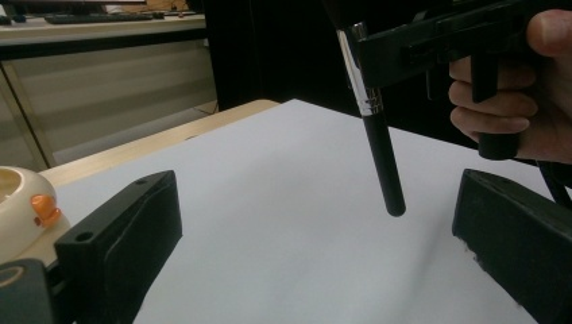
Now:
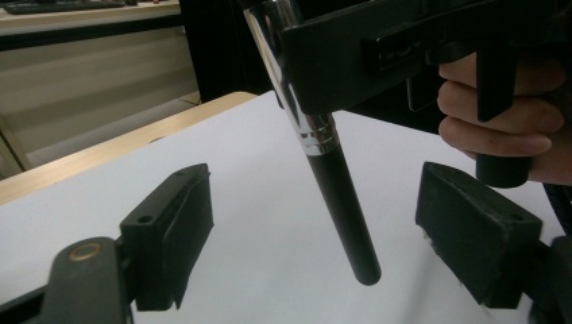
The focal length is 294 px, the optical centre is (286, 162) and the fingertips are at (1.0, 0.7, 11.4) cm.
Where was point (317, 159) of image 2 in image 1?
[369, 117]
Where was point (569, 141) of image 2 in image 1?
[546, 124]
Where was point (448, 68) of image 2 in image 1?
[455, 69]
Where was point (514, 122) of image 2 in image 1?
[501, 107]
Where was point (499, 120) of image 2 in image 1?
[490, 106]
